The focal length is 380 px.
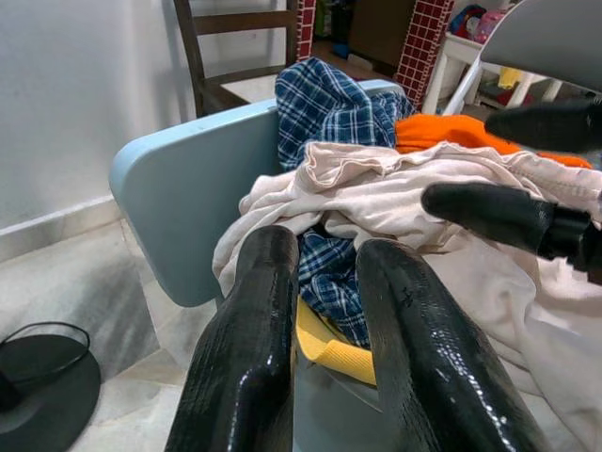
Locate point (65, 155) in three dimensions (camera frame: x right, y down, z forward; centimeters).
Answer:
(-59.4, -18.4, 94.6)

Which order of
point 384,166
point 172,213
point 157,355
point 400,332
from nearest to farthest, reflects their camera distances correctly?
1. point 400,332
2. point 384,166
3. point 172,213
4. point 157,355

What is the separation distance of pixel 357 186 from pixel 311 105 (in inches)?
5.08

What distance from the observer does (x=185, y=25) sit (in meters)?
0.898

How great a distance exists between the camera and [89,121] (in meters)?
0.943

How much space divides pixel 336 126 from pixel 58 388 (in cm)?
79.2

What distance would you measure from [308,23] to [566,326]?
125.3 cm

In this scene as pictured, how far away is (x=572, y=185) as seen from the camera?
0.852 feet

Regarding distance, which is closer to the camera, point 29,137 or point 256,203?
point 256,203

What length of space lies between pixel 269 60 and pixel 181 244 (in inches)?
39.85

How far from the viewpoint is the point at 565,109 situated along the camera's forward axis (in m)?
0.197

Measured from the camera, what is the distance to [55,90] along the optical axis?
86.1cm

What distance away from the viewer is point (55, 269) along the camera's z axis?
96.8 cm

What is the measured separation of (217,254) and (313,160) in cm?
12.1

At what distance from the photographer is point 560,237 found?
6.26 inches

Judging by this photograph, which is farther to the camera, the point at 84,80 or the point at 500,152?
the point at 84,80

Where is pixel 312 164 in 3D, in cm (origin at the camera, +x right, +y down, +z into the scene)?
(0.8, -4.5, 26.3)

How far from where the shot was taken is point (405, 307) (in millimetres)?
66

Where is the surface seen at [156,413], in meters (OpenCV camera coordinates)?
(-0.293, 0.374, 0.762)

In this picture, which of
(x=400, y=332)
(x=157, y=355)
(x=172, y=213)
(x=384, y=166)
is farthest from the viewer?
(x=157, y=355)

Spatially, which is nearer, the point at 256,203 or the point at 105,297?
the point at 256,203

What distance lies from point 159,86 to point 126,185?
83.9 centimetres

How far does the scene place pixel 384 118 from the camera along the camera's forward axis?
0.322m
